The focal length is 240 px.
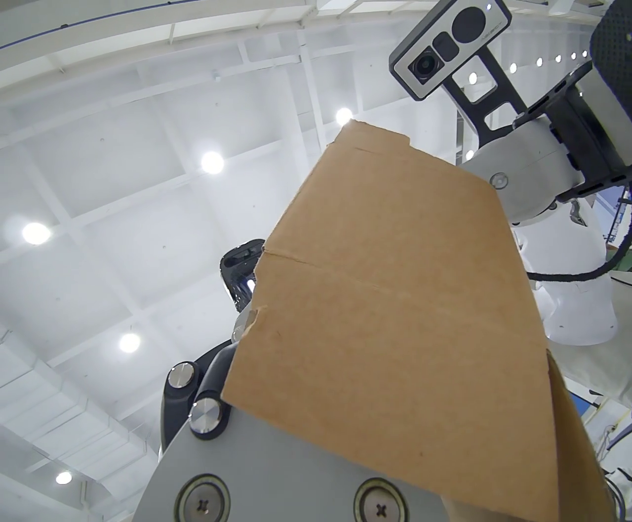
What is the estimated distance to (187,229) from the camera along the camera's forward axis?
3889 mm

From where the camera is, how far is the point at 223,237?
4100 millimetres

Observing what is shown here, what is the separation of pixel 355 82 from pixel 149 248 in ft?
13.738

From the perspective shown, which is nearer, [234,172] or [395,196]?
[395,196]

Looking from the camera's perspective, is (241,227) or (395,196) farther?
(241,227)

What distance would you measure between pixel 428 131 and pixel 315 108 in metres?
2.078

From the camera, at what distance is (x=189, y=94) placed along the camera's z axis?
3.224 m

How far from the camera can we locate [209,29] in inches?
111.21

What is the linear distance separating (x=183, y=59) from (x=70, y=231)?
2852 mm

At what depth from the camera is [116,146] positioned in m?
3.132

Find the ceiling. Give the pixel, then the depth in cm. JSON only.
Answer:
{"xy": [123, 148], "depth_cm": 317.8}

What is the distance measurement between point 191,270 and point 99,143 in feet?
7.211

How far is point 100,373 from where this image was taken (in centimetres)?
410.2

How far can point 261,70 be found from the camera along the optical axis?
132.20 inches

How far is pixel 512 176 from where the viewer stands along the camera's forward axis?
0.353 ft

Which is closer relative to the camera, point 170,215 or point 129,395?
point 170,215

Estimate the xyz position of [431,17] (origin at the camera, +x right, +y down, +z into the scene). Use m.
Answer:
(0.075, -0.135, 0.120)

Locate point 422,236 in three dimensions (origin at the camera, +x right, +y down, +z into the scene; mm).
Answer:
(35, -5, 67)
